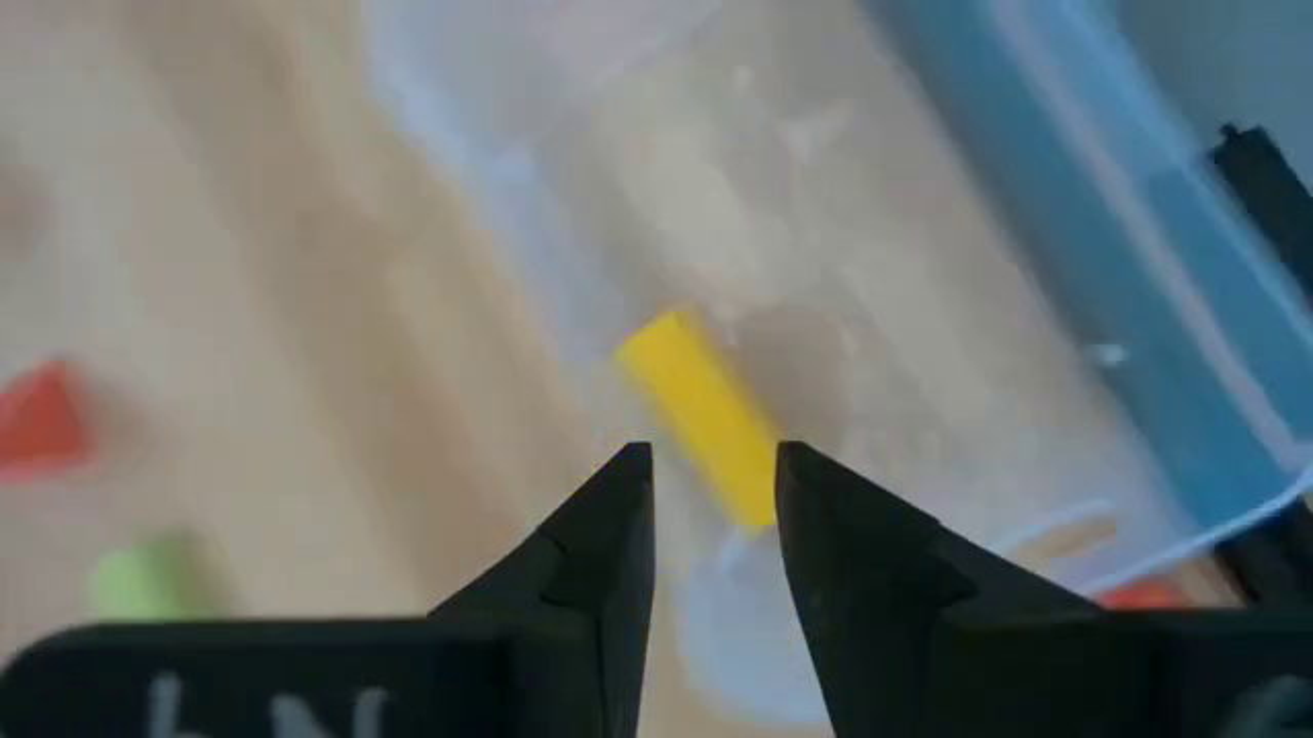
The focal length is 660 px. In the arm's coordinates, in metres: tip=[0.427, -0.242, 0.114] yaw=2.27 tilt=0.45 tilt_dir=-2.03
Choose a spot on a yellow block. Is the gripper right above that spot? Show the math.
Yellow block: at (700, 415)
Spot straight below the gripper: (751, 443)
Gap right in the image ≈ -0.016 m
Gap up in the image ≈ 0.008 m
Image right, in the arm's axes = (cos(yaw), sin(yaw)) = (cos(2.27), sin(2.27)) = (-0.644, 0.765)
Image up, in the arm's axes = (-sin(yaw), cos(yaw)) = (-0.765, -0.644)
Move = gap right × image right + gap up × image up = -0.016 × (-0.644, 0.765) + 0.008 × (-0.765, -0.644) = (0.004, -0.017) m
Goal = tip + move = (0.427, -0.242) + (0.004, -0.017) = (0.431, -0.259) m
Length of the move = √(0.004² + (-0.017)²) = 0.017 m
Lined up (within 0.02 m)? 0.017 < 0.02, so yes
